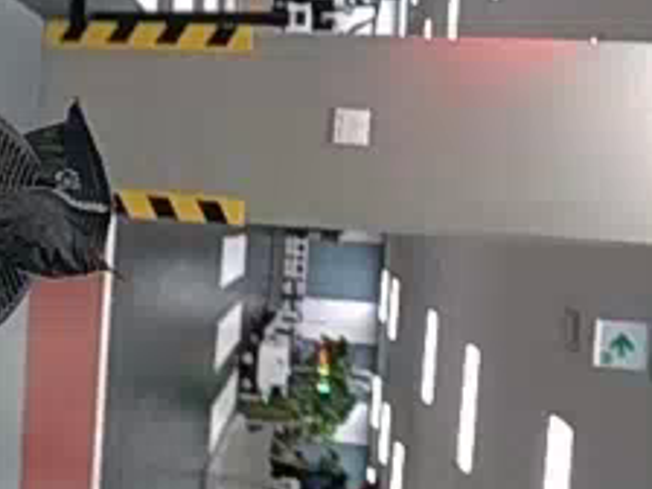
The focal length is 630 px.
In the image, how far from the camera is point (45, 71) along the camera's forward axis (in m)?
2.18

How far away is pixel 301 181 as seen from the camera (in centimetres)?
219.2

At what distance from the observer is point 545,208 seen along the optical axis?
2192 mm

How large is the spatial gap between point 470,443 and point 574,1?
365.3 centimetres

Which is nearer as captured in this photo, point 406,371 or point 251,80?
point 251,80

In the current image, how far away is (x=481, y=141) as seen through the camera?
2192 mm

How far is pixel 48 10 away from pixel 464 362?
4.68 m

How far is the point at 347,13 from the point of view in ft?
25.02

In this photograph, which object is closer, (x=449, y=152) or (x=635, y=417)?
(x=449, y=152)

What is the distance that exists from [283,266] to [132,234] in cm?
476.2

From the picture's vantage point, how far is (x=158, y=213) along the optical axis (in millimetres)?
2188

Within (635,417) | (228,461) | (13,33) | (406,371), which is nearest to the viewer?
(13,33)

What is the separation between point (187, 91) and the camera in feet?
7.17

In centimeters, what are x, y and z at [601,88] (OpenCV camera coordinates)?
(89.6, -51.7, 219.2)

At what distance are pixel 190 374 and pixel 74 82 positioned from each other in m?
3.02

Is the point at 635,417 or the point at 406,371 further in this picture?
the point at 406,371

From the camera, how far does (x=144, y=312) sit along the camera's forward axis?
356.4 cm

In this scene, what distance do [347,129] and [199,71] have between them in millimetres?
565

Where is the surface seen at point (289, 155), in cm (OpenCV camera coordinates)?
(-13.2, -31.0, 219.0)

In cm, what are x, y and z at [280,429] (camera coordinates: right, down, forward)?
(-58.0, 228.8, 788.0)

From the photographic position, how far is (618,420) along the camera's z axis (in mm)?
3434

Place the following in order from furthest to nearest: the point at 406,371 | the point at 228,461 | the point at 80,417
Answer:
1. the point at 406,371
2. the point at 228,461
3. the point at 80,417

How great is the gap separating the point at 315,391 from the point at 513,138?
6120 millimetres
